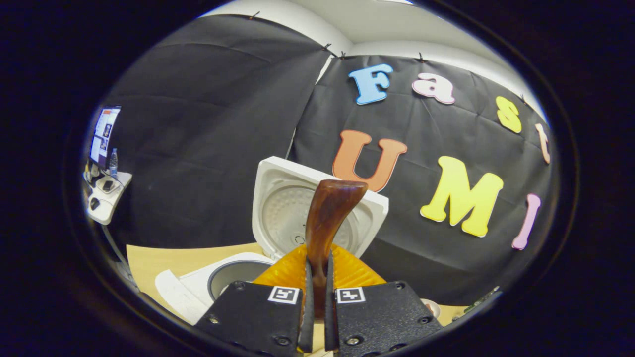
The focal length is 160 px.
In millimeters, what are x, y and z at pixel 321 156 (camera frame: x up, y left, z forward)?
(128, -17, 742)

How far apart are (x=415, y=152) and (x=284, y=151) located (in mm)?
608

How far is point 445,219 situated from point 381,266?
33.5cm

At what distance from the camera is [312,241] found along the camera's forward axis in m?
0.10

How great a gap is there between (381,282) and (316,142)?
74.4 cm

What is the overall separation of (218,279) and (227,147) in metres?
0.61

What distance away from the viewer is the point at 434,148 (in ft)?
1.68

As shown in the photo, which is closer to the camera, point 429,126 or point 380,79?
point 429,126

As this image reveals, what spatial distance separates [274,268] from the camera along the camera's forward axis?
3.57 inches

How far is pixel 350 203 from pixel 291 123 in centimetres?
76.3

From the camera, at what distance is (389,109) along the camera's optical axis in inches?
24.39

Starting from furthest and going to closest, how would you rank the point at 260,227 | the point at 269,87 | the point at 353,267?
the point at 269,87 > the point at 260,227 > the point at 353,267

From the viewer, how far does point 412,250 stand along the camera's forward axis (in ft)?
1.60

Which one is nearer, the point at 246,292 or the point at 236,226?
the point at 246,292

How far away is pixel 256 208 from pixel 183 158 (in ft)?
1.96

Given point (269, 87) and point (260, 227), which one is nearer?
point (260, 227)

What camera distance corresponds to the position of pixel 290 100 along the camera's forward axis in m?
0.71

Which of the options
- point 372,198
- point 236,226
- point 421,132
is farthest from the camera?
point 236,226

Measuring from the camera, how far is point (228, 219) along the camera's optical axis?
71.1 centimetres

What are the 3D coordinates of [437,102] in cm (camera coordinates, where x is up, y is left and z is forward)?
(41.3, -55.6, 49.1)

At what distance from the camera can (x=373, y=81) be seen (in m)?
0.65

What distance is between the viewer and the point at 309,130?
0.77 m

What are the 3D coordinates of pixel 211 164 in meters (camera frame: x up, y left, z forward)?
(0.086, 0.479, 0.602)
